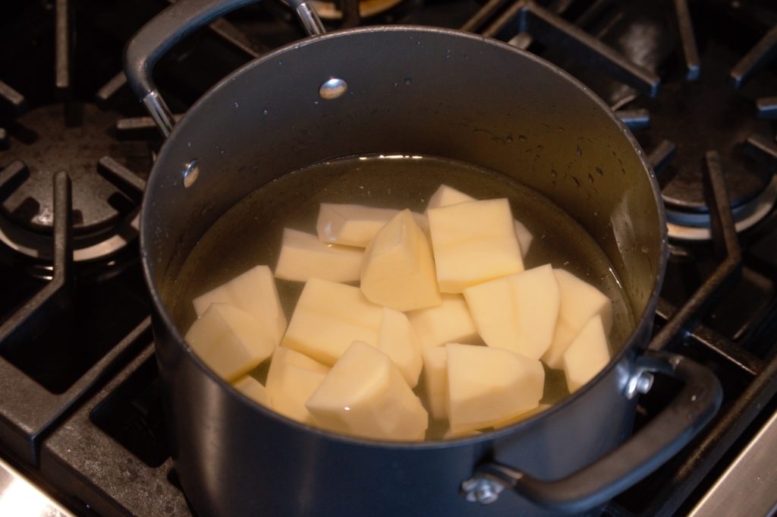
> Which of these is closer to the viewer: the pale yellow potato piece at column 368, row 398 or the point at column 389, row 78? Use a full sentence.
Looking at the pale yellow potato piece at column 368, row 398 and the point at column 389, row 78, the camera sits closer to the pale yellow potato piece at column 368, row 398.
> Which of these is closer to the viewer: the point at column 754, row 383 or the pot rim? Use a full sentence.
Looking at the point at column 754, row 383 and the pot rim, the camera sits closer to the pot rim.
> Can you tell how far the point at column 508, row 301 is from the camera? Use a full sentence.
The distance between the lens and the point at column 508, row 301 is 77.3cm.
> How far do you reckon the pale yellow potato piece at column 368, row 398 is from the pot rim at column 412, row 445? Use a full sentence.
The estimated distance from the pot rim at column 412, row 445 to the pale yellow potato piece at column 368, row 398 is 8.3cm.
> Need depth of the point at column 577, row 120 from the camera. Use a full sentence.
The camera depth at the point at column 577, row 120 is 78.5cm.
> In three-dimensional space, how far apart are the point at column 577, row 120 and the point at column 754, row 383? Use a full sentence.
Measured in 3D, the distance from the point at column 577, row 120 to the point at column 754, row 383 is 17.2cm.
